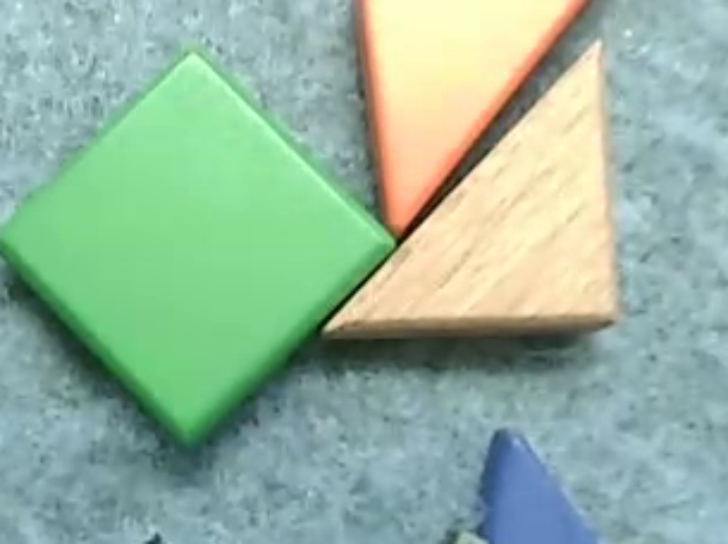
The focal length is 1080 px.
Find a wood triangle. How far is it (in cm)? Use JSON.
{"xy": [514, 239], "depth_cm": 12.7}
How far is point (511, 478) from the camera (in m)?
0.125
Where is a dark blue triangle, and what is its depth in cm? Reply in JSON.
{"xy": [528, 495], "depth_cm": 12.5}
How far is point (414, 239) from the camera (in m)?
0.128
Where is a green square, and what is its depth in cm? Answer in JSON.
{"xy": [192, 244], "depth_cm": 12.8}
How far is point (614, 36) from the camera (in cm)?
13.8
